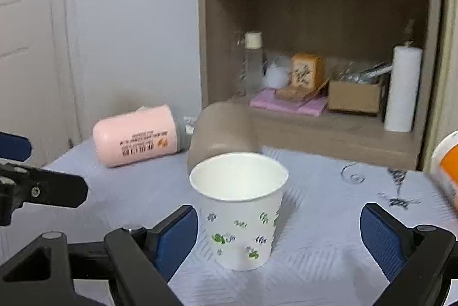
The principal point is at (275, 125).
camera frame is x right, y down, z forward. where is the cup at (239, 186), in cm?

(-3.1, 4.7, 30.0)

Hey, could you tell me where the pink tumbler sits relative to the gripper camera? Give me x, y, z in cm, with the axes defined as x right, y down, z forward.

(-16.1, 0.8, 41.7)

